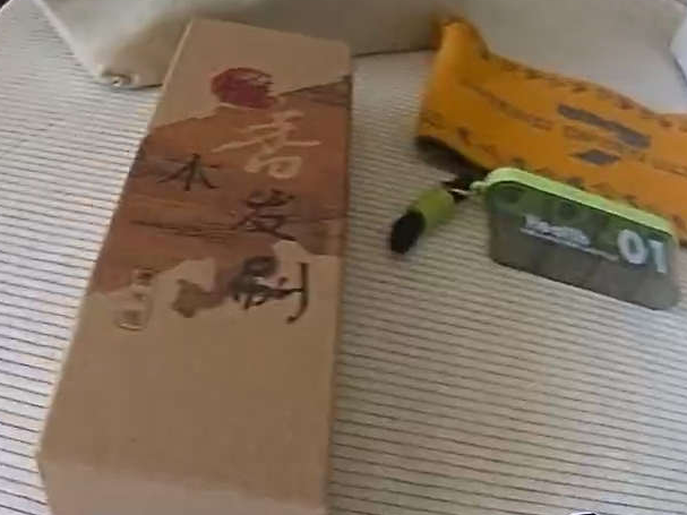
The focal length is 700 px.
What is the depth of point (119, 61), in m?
0.325
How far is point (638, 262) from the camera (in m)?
0.284
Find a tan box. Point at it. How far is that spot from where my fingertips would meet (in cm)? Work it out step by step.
Where the fingertips would meet: pixel (257, 490), depth ≈ 13.1 cm
Tan box: pixel (202, 283), depth ≈ 20.6 cm
Forward = object depth − fingertip depth = 20.6 − 13.1 = 7.5 cm
Right of the fingertips ≈ -1.7 cm
Down from the fingertips ≈ -4.2 cm
Straight-line distance = √(forward² + right² + down²) = √(7.5² + (-1.7)² + (-4.2)²) = 8.8 cm
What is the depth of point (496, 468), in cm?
23.5
